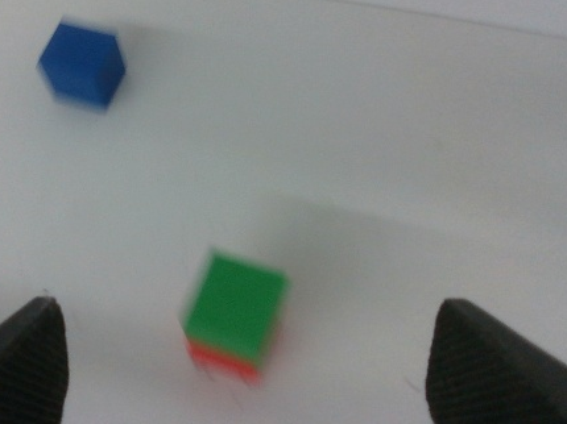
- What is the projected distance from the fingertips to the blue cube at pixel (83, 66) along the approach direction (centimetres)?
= 37.6
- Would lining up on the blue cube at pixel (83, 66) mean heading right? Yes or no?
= no
